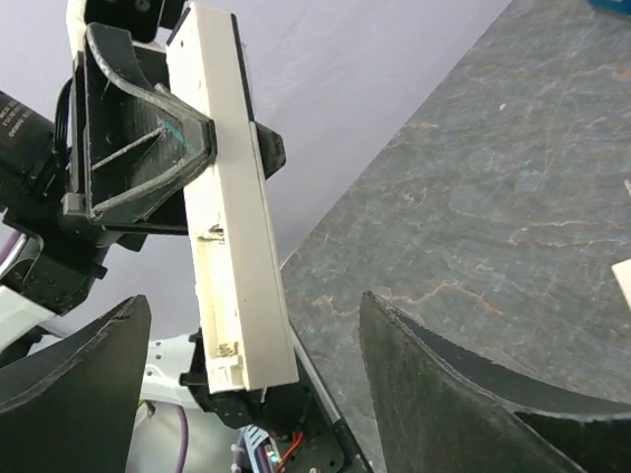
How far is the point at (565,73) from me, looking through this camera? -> 565 mm
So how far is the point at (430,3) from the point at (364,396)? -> 564 mm
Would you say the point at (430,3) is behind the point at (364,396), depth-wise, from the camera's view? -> Yep
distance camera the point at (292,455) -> 505 mm
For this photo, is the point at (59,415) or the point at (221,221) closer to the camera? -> The point at (59,415)
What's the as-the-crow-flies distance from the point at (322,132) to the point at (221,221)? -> 601 mm
